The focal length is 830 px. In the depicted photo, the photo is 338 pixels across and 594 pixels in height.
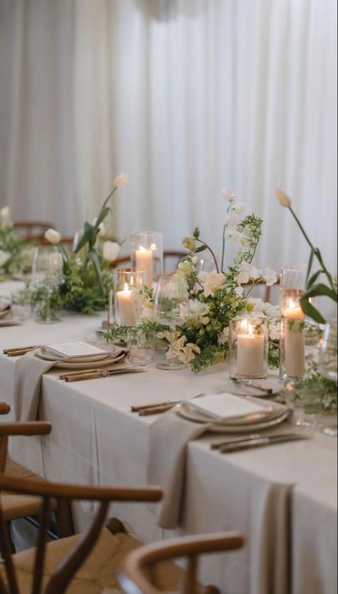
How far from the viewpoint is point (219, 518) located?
5.44ft

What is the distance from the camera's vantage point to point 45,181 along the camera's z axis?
276 inches

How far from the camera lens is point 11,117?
7.09 meters

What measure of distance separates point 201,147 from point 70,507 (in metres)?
3.66

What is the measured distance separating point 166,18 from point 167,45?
0.18 metres

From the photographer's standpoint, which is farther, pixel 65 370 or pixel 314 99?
pixel 314 99

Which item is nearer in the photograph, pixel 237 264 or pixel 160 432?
pixel 160 432

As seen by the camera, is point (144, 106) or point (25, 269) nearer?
point (25, 269)

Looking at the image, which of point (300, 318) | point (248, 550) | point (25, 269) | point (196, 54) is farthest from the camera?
point (196, 54)

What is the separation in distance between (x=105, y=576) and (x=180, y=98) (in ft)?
14.2

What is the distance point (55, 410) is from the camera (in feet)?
7.40

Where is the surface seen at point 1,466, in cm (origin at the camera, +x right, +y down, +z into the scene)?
(-42, 42, 206)

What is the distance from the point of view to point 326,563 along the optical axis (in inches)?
57.3

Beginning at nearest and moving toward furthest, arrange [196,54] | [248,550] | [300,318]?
[248,550], [300,318], [196,54]

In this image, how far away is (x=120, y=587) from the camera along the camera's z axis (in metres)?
1.74

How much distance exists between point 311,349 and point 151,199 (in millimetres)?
3929

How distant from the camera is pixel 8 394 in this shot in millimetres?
2559

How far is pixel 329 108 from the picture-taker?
182 inches

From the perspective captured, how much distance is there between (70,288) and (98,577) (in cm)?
162

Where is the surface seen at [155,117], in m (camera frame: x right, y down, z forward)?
(-0.09, -1.27, 5.85)

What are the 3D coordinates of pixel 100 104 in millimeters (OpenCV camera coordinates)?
(-516, -1460, 6281)

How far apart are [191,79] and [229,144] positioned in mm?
561

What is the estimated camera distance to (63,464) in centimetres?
225
